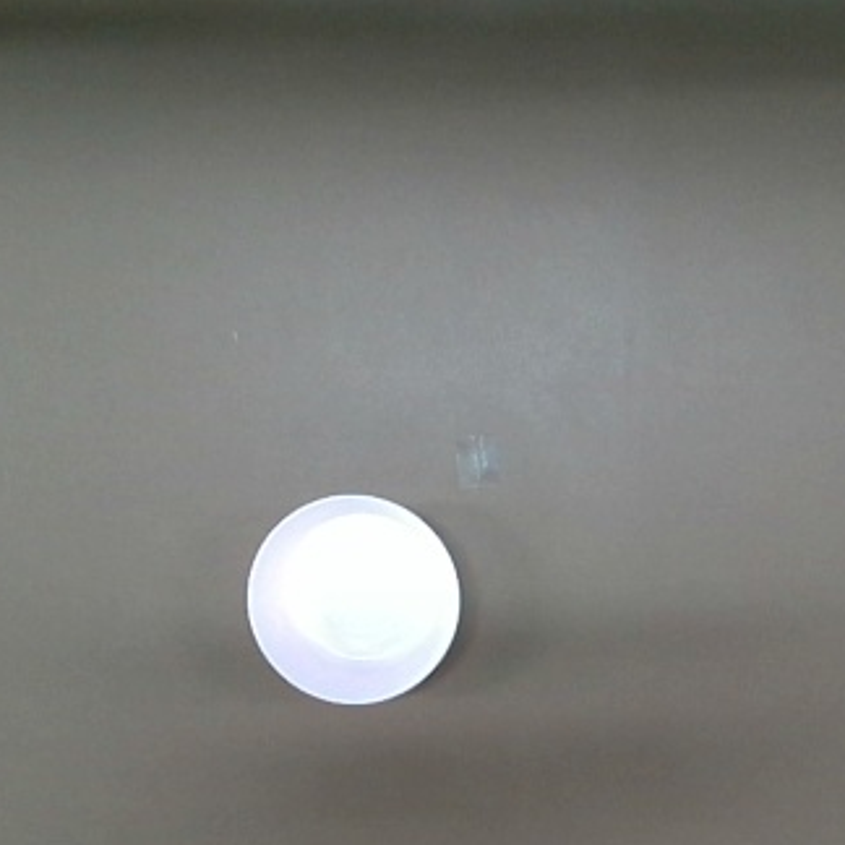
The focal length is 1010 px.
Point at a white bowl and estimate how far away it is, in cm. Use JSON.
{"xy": [350, 577], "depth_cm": 60.5}
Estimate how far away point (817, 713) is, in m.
0.616
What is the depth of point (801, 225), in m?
0.588
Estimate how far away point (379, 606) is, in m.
0.607
